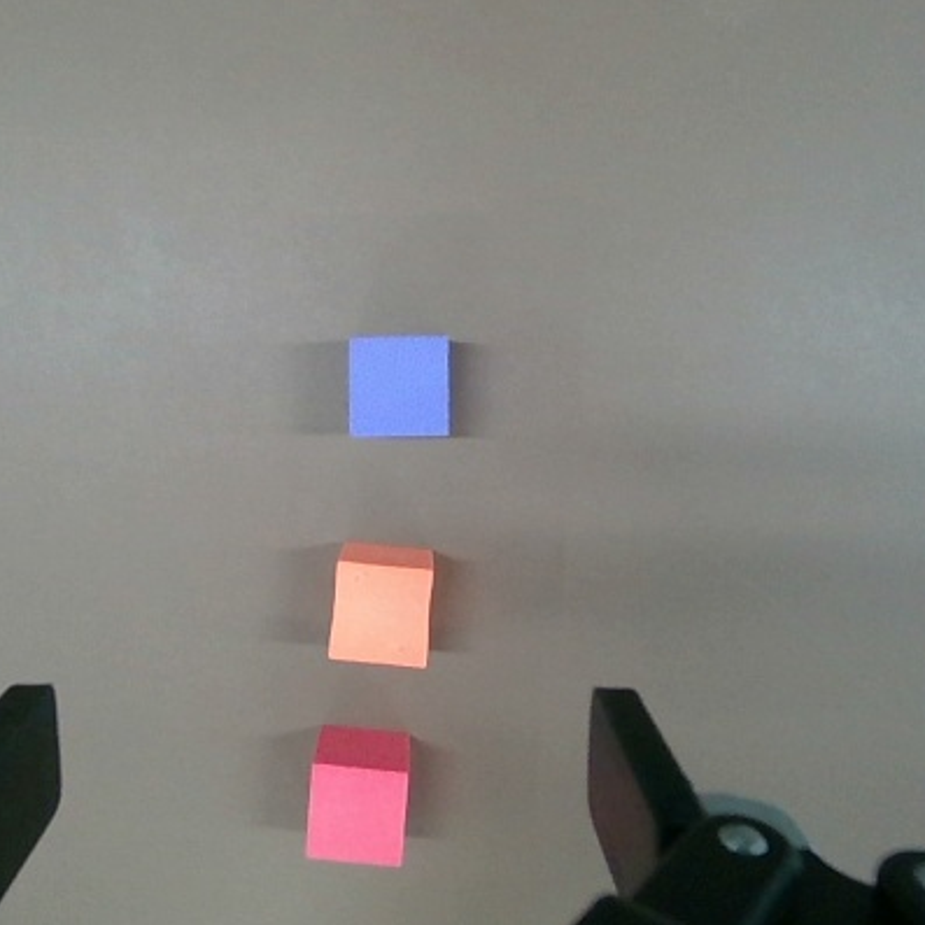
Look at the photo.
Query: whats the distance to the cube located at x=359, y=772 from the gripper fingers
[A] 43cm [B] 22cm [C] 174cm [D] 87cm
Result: A
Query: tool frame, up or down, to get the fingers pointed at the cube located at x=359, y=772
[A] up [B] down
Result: B
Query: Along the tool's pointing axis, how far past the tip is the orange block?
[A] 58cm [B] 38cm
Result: B
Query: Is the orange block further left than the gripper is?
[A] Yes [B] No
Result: B
